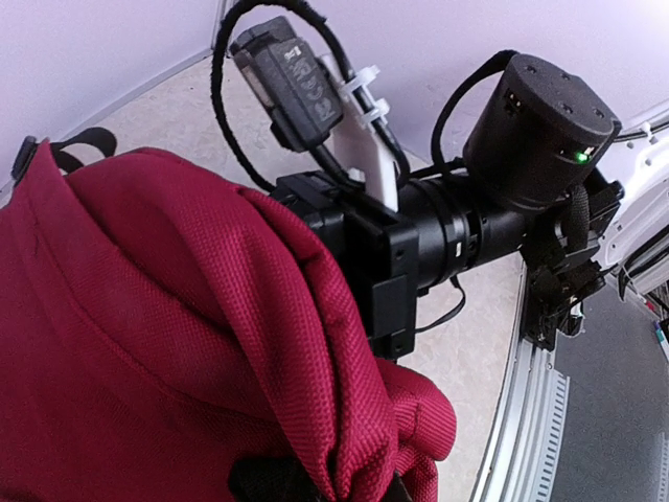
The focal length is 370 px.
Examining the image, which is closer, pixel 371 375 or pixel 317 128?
pixel 371 375

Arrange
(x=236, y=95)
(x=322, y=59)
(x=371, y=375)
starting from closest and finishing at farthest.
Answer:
1. (x=371, y=375)
2. (x=322, y=59)
3. (x=236, y=95)

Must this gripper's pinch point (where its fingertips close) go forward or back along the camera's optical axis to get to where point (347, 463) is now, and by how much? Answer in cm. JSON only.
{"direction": "back", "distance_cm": 2.5}

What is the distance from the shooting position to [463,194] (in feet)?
0.584

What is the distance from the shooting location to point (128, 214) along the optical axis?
121 mm

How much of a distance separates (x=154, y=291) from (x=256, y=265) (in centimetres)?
4.5

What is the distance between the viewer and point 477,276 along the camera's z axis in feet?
1.730

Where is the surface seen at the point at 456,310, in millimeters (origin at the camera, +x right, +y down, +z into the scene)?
(163, 79, 477)

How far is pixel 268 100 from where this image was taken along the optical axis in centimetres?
13.3

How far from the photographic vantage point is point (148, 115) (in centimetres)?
50.7

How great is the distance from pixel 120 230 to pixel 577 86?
0.691 ft

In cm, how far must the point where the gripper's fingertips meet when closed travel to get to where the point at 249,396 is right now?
3.0

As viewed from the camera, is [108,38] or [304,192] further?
[108,38]

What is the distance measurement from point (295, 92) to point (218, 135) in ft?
1.449

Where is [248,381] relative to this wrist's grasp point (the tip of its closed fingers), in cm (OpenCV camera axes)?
(-2.7, -1.2, 1.0)

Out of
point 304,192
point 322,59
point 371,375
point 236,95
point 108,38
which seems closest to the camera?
point 371,375

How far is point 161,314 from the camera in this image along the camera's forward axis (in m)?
0.112

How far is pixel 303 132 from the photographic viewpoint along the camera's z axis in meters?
0.137

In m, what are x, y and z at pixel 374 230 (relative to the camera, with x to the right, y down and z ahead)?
(0.015, -0.008, 0.140)

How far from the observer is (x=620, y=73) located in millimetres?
429

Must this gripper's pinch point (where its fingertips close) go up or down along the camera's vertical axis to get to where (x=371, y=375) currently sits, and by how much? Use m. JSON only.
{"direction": "up", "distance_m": 0.022}

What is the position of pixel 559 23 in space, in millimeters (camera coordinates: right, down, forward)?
(351, -357, 426)

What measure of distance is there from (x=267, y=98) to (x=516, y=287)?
530 millimetres

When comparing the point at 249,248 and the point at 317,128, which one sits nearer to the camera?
the point at 249,248

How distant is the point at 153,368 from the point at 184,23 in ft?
2.222

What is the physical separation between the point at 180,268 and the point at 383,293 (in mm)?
76

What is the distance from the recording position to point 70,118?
1.464ft
